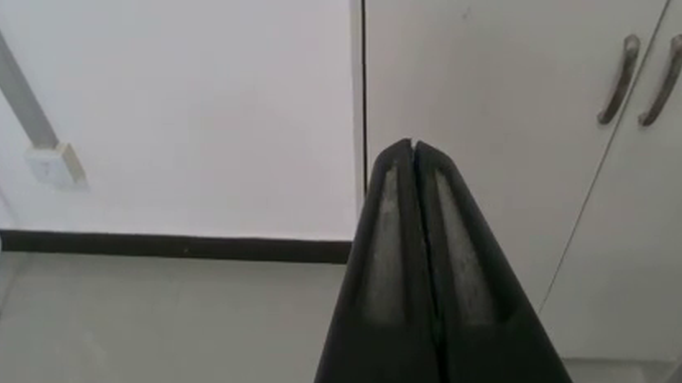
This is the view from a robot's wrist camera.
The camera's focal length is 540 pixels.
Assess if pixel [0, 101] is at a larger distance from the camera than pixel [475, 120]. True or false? true
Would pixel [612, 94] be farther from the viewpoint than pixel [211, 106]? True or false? false
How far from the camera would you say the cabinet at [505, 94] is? It's 495mm away.
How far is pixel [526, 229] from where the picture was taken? I'd estimate 634mm.
